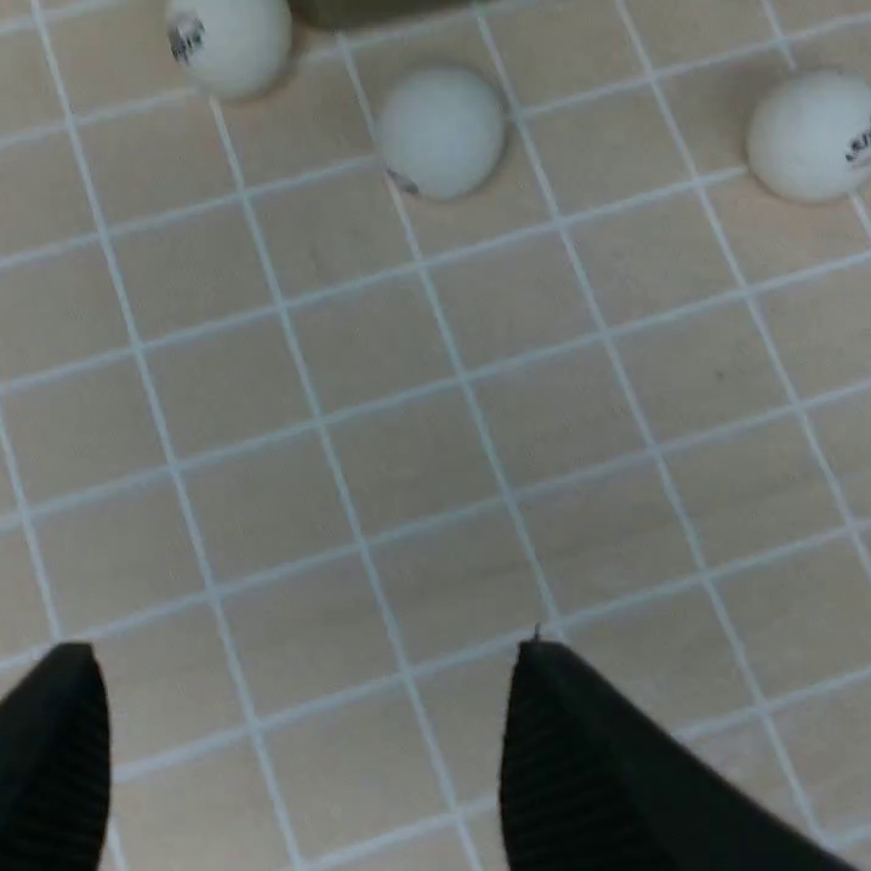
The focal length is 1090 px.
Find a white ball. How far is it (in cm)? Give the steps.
Location: (442, 114)
Edges: (440, 66), (440, 200)
Span in the image = 200 - 66 = 134 px
Real span: about 4.0 cm
Distance = focal length * real span / span in the image = 1090 * 4.0 / 134 = 32.5 cm
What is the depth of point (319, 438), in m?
0.340
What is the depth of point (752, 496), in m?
0.338
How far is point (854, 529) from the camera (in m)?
0.336
